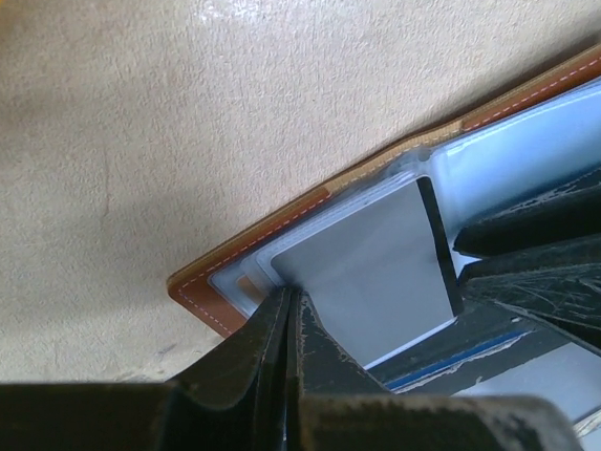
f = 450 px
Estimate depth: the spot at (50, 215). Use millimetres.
108
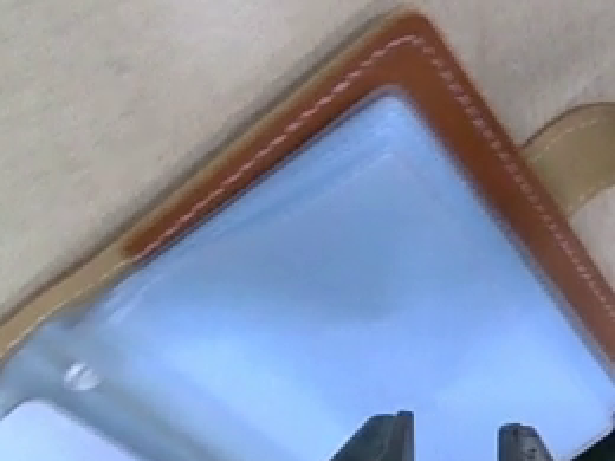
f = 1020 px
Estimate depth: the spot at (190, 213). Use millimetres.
159
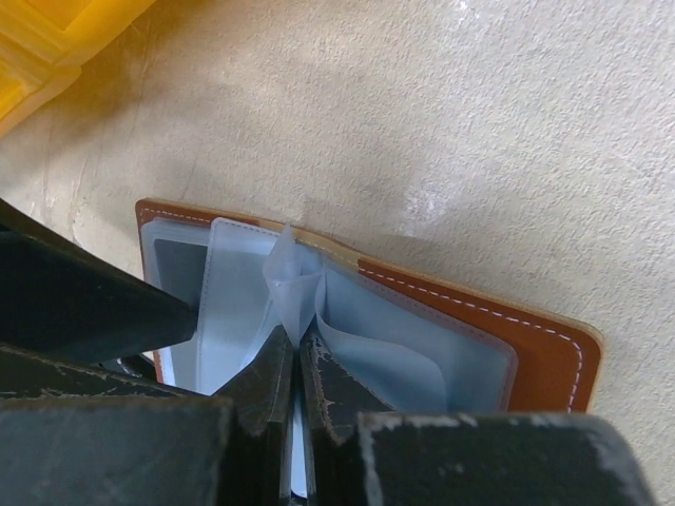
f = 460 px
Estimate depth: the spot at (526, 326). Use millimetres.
110
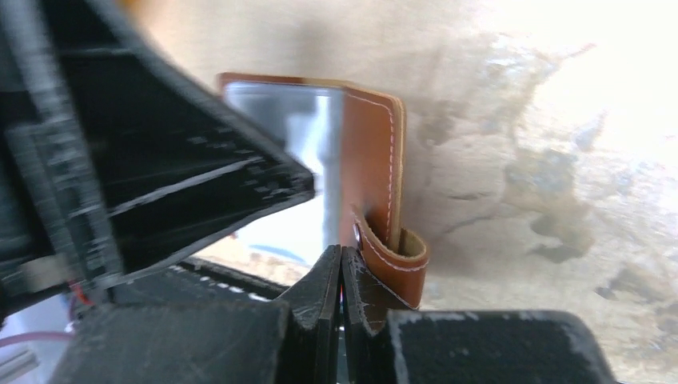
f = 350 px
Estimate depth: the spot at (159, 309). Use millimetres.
33
